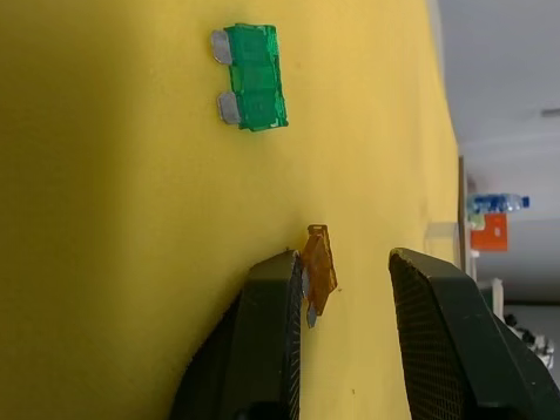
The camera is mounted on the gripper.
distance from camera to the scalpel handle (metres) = no scalpel handle in view
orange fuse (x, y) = column 319, row 270
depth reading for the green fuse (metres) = 0.09
